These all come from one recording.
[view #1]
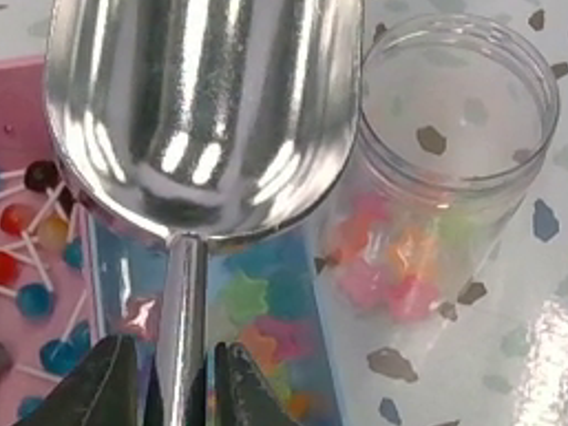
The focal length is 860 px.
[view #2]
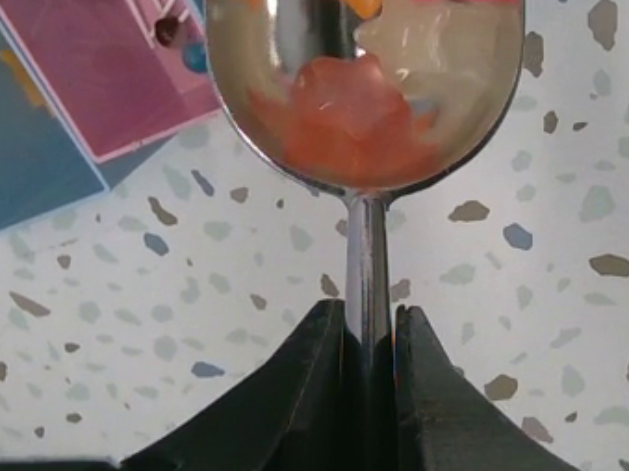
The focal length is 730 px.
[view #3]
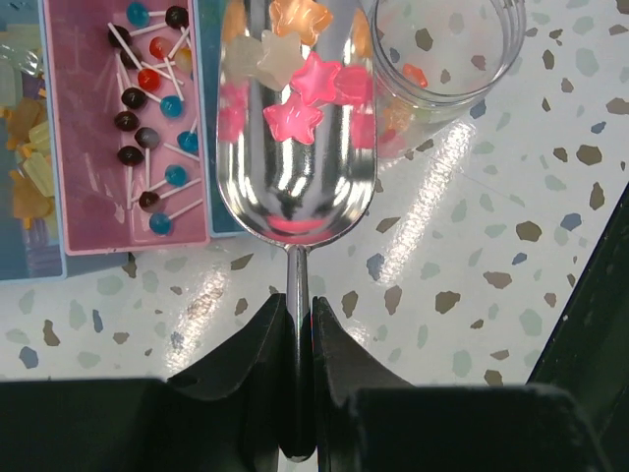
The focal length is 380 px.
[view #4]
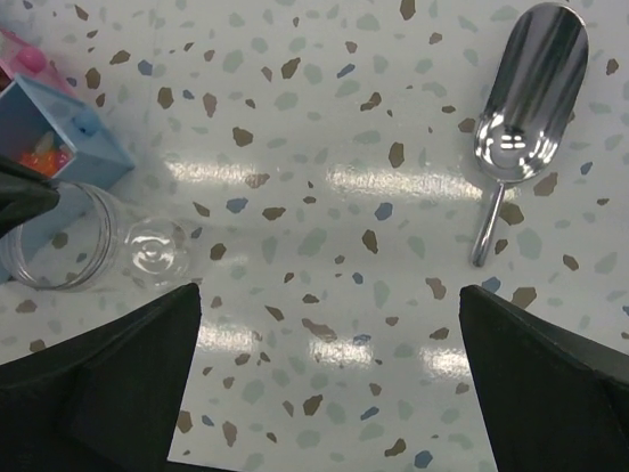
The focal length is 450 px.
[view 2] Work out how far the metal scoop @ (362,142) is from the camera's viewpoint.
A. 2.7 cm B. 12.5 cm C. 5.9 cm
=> B
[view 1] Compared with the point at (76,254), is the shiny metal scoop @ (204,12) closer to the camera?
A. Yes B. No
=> A
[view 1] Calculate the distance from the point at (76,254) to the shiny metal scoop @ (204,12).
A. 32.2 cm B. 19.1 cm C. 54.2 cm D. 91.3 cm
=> B
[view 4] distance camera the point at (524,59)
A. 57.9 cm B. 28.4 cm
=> B
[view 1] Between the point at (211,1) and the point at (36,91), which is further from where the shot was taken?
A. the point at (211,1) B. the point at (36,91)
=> B
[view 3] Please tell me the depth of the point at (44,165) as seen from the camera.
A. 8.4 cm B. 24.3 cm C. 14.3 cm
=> B
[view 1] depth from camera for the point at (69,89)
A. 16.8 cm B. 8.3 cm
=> A
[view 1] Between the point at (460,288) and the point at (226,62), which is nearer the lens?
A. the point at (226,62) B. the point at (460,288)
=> A
